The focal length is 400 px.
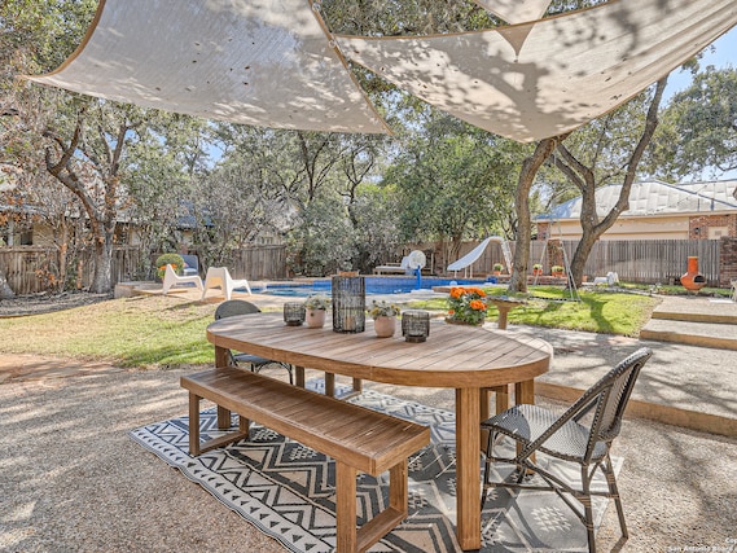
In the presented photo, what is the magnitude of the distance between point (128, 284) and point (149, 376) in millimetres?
7439

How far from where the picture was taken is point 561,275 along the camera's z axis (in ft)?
41.5

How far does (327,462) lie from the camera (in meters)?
2.38

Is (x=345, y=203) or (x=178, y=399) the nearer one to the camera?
(x=178, y=399)

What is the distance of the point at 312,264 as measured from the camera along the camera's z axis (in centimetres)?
1539

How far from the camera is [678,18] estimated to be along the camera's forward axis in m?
2.40

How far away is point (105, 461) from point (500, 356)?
2335 mm

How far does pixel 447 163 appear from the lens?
585 inches

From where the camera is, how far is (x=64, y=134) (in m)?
8.66

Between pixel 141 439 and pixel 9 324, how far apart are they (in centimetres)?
567

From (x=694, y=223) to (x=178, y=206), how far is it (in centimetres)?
1679

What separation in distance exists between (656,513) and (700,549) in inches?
9.3

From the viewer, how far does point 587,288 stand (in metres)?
11.1

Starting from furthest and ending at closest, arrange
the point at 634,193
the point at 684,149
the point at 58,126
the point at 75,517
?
the point at 684,149
the point at 634,193
the point at 58,126
the point at 75,517

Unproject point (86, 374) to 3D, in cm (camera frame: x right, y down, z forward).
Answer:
(-289, 101, 406)

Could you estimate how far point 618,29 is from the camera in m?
2.49

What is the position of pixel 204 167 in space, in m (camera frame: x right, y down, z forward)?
(-7.52, -4.97, 18.17)

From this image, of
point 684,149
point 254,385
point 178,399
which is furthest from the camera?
point 684,149

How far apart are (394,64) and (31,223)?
10.2m

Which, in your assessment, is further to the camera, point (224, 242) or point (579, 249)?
point (224, 242)

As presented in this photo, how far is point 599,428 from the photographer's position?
159 cm

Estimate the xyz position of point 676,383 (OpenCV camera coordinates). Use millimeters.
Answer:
(2655, 926, 3465)

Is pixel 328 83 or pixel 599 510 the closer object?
pixel 599 510
